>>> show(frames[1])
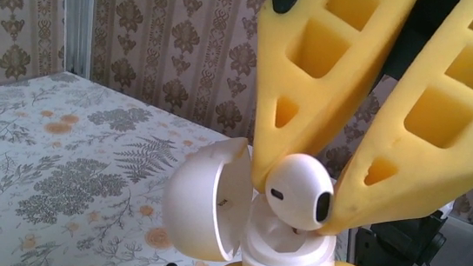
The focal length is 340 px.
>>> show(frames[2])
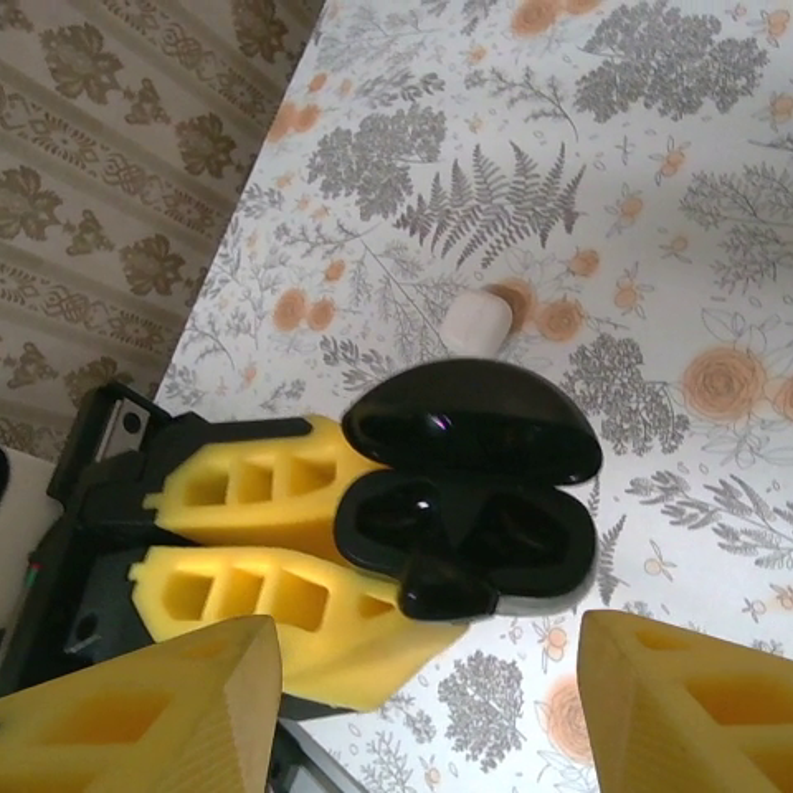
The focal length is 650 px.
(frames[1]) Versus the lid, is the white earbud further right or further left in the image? Right
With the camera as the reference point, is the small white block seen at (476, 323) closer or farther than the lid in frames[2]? Farther
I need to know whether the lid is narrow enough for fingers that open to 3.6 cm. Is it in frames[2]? Yes
